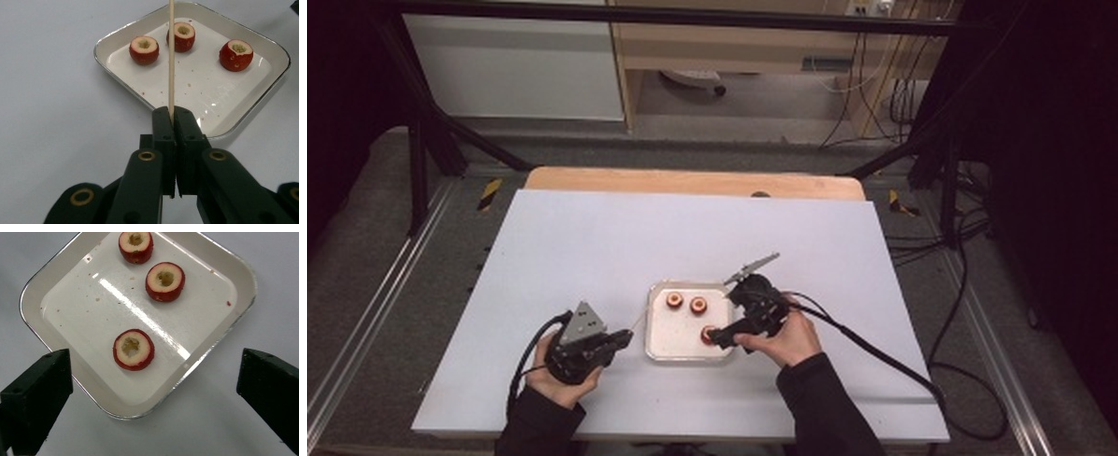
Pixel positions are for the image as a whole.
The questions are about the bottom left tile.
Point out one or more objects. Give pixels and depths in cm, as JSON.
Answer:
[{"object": "white square tray", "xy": [219, 330], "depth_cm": 15.4}]

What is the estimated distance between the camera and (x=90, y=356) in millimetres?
165

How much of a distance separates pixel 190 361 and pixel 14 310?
169mm

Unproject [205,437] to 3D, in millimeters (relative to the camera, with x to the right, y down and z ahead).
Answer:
(39, 66, 145)

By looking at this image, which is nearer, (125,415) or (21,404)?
(21,404)

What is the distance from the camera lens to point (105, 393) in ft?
0.508

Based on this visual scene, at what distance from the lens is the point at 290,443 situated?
6.8cm

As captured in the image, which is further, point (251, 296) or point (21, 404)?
point (251, 296)

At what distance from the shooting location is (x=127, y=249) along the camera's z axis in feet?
0.539

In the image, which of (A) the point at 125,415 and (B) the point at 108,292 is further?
(B) the point at 108,292

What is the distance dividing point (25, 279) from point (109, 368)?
12.8cm

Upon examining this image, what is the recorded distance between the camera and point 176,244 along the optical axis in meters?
0.181

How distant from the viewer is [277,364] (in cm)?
7.5

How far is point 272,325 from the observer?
0.160 m

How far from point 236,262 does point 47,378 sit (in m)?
0.152

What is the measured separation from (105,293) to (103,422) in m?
0.108

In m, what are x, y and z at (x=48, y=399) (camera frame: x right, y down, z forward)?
(-0.037, 0.020, 0.071)

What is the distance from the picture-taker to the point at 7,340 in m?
0.178
